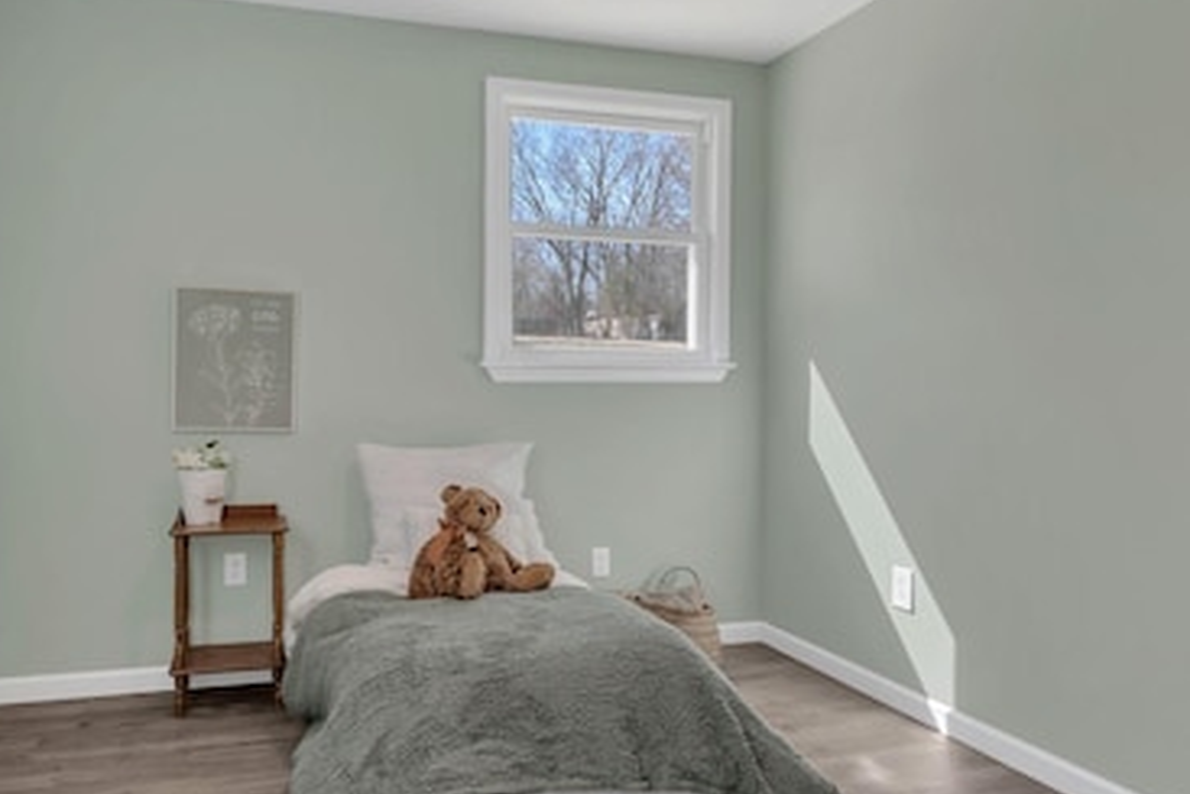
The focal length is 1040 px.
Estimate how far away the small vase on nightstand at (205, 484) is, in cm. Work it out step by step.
Edges: (204, 441), (214, 527)
Actual span ≈ 30.1 cm
Span in the image = √((214 − 204)² + (527 − 441)²) = 87 px
Depth = focal length × actual span ÷ span in the image = 1040 × 30.1 ÷ 87 = 359.8 cm
